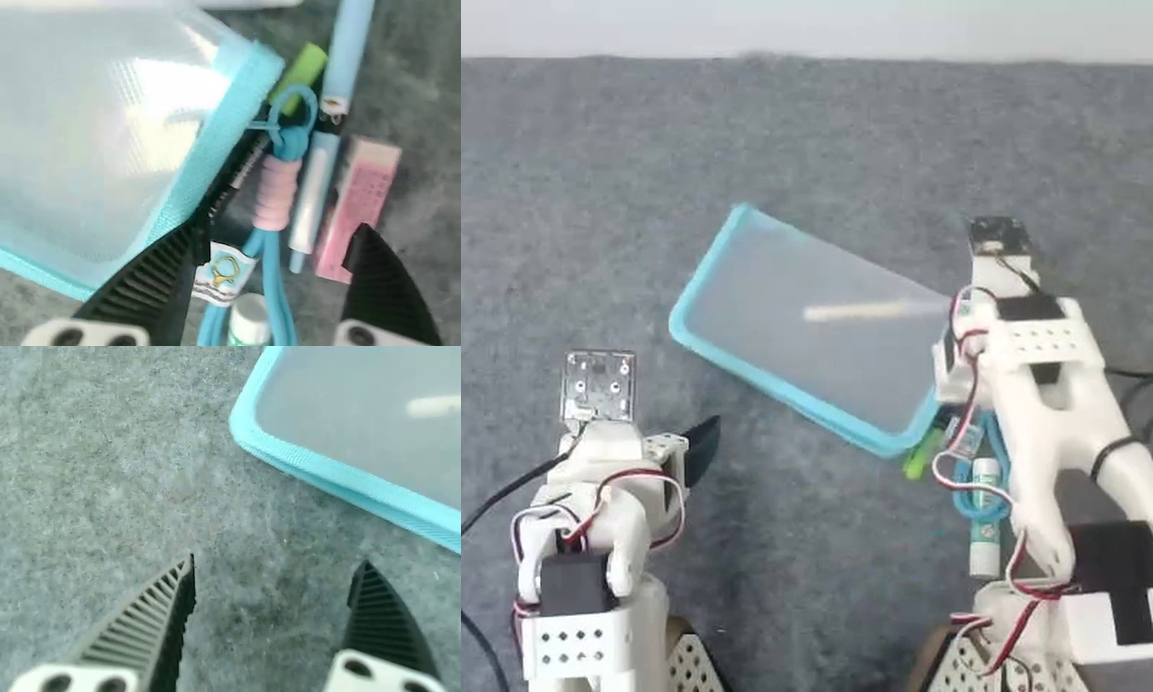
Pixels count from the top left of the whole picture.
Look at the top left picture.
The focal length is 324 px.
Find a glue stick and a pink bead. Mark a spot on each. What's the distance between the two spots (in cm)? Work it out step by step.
Glue stick: at (249, 320), depth ≈ 14.9 cm
Pink bead: at (277, 196), depth ≈ 13.2 cm
Offset in the image plane ≈ 5.9 cm
Depth offset = 14.9 − 13.2 = 1.7 cm
Total distance = √(offset in the image plane² + depth offset²) = √(5.9² + 1.7²) = 6.1 cm
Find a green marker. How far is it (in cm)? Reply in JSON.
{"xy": [298, 71], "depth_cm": 12.4}
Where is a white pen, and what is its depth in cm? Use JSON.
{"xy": [311, 202], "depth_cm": 13.5}
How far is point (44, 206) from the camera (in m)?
0.149
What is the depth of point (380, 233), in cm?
14.6
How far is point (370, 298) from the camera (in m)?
0.088
